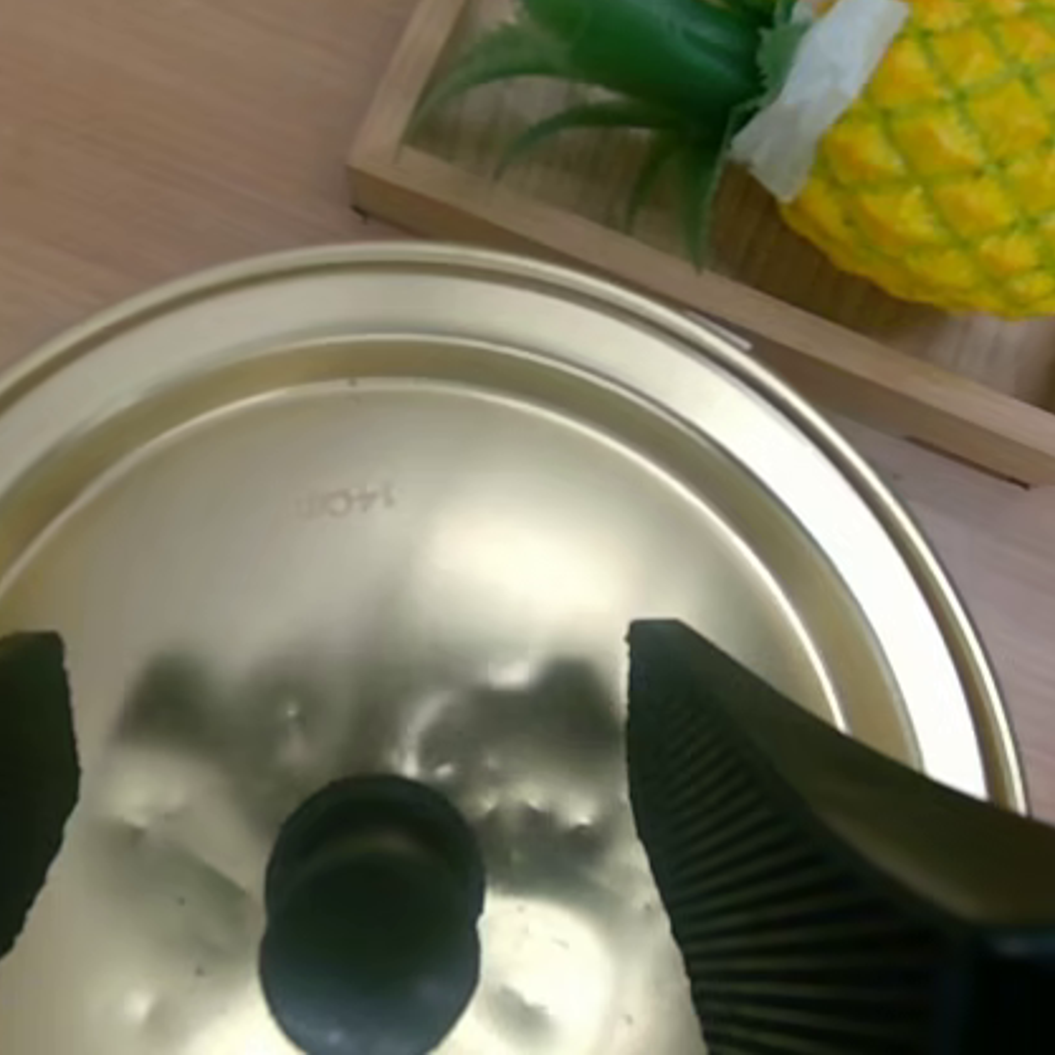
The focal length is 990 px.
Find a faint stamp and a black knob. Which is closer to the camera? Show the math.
Faint stamp: pixel (342, 504), depth: about 13.8 cm
Black knob: pixel (373, 904), depth: about 10.4 cm
Compare the depths: 10.4 < 13.8
Closer to the camera: black knob
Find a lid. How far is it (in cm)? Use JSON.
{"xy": [398, 600], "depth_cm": 13.6}
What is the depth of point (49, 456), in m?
0.134
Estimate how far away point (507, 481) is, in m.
0.140
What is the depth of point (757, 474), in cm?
13.8
